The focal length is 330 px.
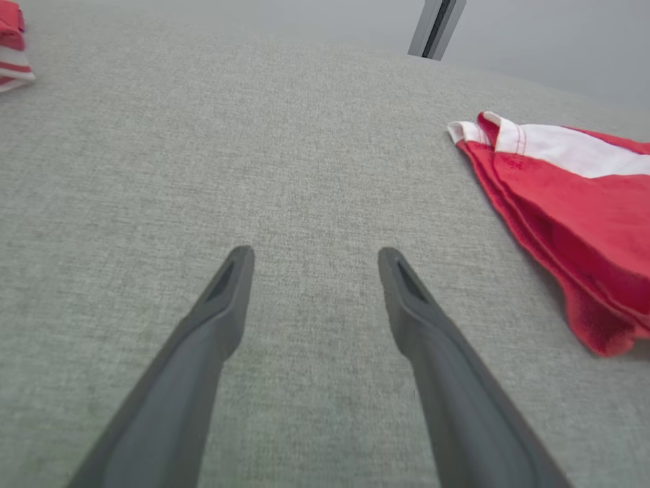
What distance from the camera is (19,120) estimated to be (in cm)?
16.2

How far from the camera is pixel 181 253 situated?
0.130 metres

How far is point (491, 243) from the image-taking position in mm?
159

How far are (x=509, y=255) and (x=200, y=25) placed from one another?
302 millimetres

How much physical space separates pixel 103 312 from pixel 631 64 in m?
0.927

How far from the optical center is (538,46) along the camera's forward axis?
60.1 cm

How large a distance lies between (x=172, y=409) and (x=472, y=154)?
19.4 cm

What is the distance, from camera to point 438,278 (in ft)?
0.467

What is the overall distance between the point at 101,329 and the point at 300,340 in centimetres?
6.6

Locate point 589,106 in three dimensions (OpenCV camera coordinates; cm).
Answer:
(25.2, -13.1, 30.2)

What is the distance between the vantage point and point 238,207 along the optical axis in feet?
0.485

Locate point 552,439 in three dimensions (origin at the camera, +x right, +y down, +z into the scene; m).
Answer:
(0.078, 0.068, 0.112)

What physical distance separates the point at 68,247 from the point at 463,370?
0.459 ft

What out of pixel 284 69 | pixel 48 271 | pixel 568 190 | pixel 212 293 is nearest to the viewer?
pixel 212 293

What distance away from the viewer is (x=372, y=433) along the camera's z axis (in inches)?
4.15

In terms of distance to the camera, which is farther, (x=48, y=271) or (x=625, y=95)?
(x=625, y=95)

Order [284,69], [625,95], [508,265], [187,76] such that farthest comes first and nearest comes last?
[625,95], [284,69], [187,76], [508,265]

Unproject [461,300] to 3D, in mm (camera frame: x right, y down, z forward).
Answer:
(57, 24, 138)

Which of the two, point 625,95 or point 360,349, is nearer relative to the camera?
point 360,349

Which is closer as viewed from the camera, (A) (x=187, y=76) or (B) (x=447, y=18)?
(A) (x=187, y=76)

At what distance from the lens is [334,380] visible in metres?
0.112

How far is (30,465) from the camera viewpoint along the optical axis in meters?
0.087
